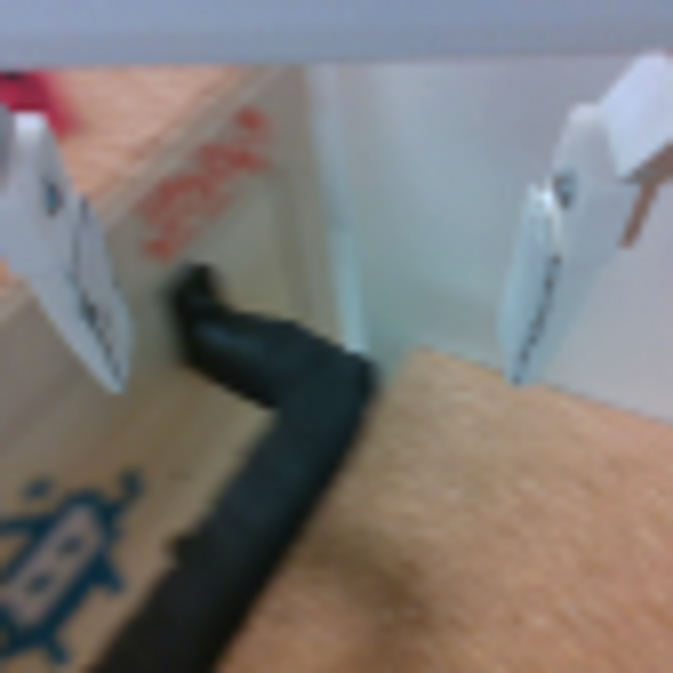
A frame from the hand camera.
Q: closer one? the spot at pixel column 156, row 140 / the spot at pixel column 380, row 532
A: The spot at pixel column 156, row 140 is in front.
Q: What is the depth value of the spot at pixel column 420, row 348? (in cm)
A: Depth: 51.2 centimeters.
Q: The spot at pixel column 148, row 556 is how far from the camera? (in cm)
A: 33.6 centimeters.
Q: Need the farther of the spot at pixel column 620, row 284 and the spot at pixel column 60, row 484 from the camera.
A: That would be the spot at pixel column 620, row 284.
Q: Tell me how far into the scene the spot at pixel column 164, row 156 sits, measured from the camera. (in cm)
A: The spot at pixel column 164, row 156 sits about 28.4 centimeters away.
